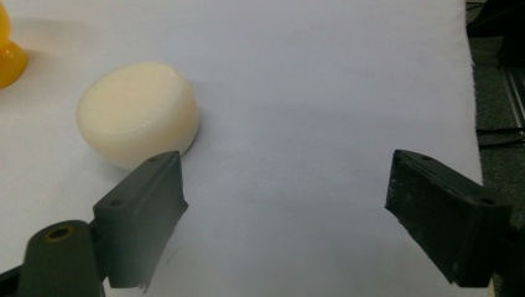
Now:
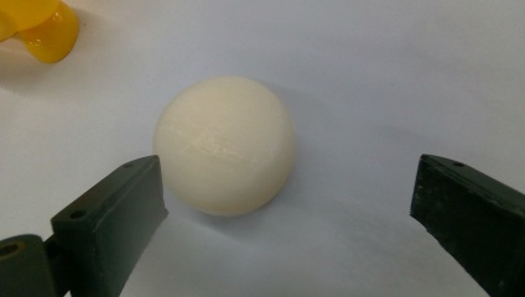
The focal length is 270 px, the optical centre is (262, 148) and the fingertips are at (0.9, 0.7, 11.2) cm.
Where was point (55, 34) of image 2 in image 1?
[4, 65]
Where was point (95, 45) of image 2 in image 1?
[41, 71]
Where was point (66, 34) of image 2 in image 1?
[15, 66]
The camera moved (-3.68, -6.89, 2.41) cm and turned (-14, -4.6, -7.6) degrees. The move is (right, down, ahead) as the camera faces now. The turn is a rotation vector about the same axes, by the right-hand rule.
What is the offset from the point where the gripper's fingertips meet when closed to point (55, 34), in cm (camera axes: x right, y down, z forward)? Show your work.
Same point in image 1: (4, 65)
Lens distortion: small
Corrected for the turn = (4, 65) rotated by (14, 4.6, 7.6) degrees = (32, -41)
Shift in y = -41 − 34 = -75 px
Pixels from centre = -41 − 148 = -189 px
Depth = (focal length × move down − pixels from centre × move ahead) ÷ shift = (270 × (-6.89) − (-189) × 2.41) ÷ (-75) = (-1860.3 − (-455.49)) ÷ (-75) = -1404.81 ÷ (-75) = 18.7 cm
Right of the camera ≈ -14.5 cm
Down from the camera ≈ -8.0 cm
Offset = (right, down, depth) − fingertips = (-14.5, -8.0, 18.7) − (0.9, 0.7, 11.2) = (-15.4, -8.7, 7.5) cm
Between the fingers? no
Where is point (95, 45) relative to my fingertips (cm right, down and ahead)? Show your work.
Same point in image 1: (41, 71)
Lens distortion: small
Corrected for the turn = (41, 71) rotated by (14, 4.6, 7.6) degrees = (69, -30)
Shift in y = -30 − 45 = -75 px
Pixels from centre = -30 − 148 = -178 px
Depth = (focal length × move down − pixels from centre × move ahead) ÷ shift = (270 × (-6.89) − (-178) × 2.41) ÷ (-75) = (-1860.3 − (-428.98)) ÷ (-75) = -1431.32 ÷ (-75) = 19.1 cm
Right of the camera = (x − centre x) × depth ÷ focal length = (95 − 262) × 19.1 ÷ 270 = -11.8 cm
Down from the camera = (y − centre y) × depth ÷ focal length = (45 − 148) × 19.1 ÷ 270 = -7.3 cm
Offset = (right, down, depth) − fingertips = (-11.8, -7.3, 19.1) − (0.9, 0.7, 11.2) = (-12.7, -8.0, 7.9) cm
Between the fingers? no
